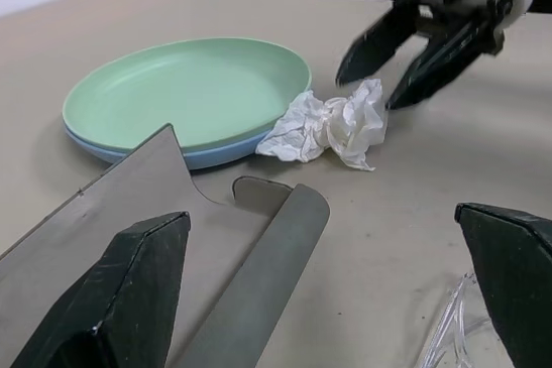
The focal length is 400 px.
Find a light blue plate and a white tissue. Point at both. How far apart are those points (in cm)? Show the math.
Light blue plate: at (210, 157), depth: about 25.0 cm
White tissue: at (347, 125), depth: about 25.2 cm
Difference across the image: about 8.9 cm
Depth difference = 25.2 - 25.0 = 0.2 cm
Straight-line distance = sqrt(difference across the image^2 + depth difference^2) = sqrt(8.9^2 + 0.2^2) = 8.9 cm
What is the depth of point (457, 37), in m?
0.219
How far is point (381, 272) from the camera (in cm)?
19.7
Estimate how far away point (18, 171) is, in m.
0.277
